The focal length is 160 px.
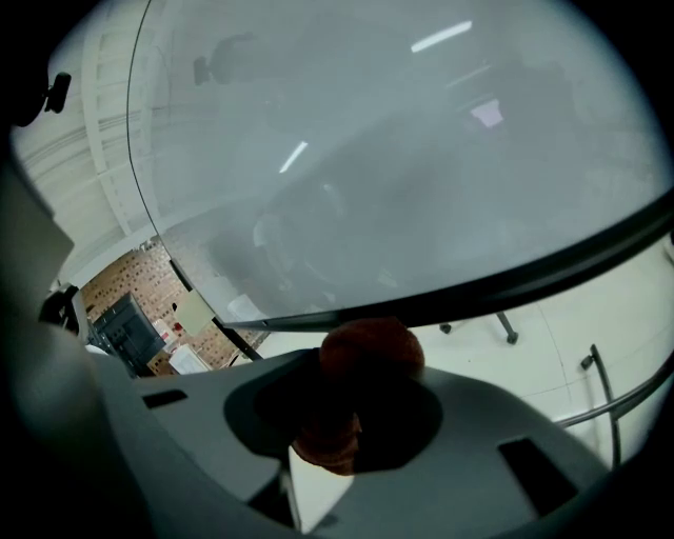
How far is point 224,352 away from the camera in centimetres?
191.9

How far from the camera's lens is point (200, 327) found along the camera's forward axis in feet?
1.179

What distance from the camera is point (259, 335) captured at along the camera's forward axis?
96.64 inches

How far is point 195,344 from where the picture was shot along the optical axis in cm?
167.0

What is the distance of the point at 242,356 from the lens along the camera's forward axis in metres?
1.855

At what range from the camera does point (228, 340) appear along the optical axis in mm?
2012
